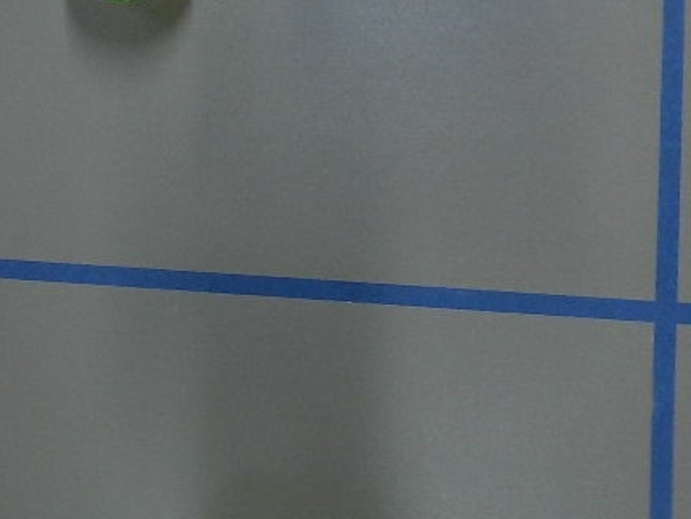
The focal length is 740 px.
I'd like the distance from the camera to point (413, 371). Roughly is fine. The depth of point (413, 371) is 0.37 metres.
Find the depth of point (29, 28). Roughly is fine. The camera sees point (29, 28) at a depth of 0.38 metres.
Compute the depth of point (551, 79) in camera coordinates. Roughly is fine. Looking through the camera, point (551, 79) is about 0.37 metres away.
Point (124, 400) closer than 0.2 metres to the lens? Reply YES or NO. NO
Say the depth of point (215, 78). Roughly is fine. The camera depth at point (215, 78) is 0.37 metres.
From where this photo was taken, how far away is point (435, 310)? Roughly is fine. The camera depth at point (435, 310) is 0.37 metres.
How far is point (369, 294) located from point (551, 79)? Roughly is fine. Taking depth into account, point (369, 294) and point (551, 79) are 0.14 metres apart.
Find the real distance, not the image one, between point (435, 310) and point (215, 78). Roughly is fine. The direct distance between point (435, 310) and point (215, 78) works out to 0.16 metres.
